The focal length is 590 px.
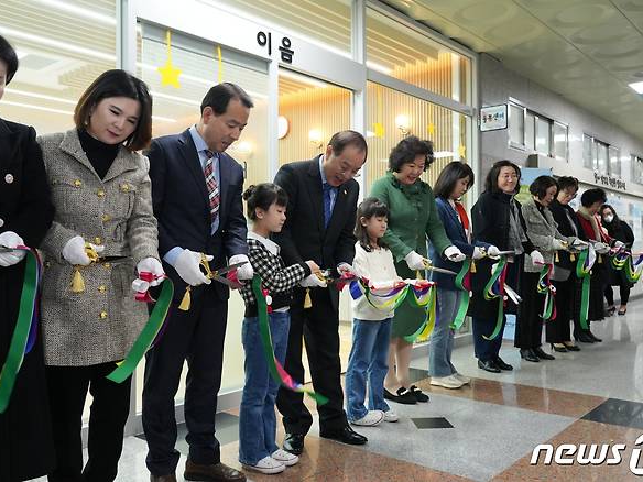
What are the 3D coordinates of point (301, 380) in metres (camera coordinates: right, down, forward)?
(-0.10, 0.67, 2.83)

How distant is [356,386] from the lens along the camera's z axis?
3190 millimetres

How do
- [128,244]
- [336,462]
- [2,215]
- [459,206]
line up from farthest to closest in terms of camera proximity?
[459,206] → [336,462] → [128,244] → [2,215]

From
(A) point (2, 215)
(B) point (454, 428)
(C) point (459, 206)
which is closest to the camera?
(A) point (2, 215)

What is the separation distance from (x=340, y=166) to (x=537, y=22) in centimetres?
395

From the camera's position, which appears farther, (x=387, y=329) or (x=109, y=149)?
(x=387, y=329)

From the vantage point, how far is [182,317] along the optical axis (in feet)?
7.13

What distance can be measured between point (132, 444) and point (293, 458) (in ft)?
2.95

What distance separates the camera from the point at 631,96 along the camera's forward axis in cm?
847

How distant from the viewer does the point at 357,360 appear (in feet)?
10.5

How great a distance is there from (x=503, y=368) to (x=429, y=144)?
2.16 metres

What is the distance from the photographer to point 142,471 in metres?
2.58

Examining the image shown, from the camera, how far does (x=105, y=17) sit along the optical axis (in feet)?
10.4

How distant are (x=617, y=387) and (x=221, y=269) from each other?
324cm

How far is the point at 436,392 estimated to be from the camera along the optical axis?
3.94 metres

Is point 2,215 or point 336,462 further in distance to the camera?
point 336,462

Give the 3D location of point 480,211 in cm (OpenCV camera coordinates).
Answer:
(123, -23, 453)

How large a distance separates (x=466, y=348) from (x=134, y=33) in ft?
13.7

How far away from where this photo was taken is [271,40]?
13.4 ft

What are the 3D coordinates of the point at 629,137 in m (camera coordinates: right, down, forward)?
(5.90, -1.99, 11.24)

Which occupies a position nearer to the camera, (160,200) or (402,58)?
(160,200)

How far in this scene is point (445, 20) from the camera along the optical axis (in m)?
5.60

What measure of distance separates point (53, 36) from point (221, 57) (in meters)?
1.11
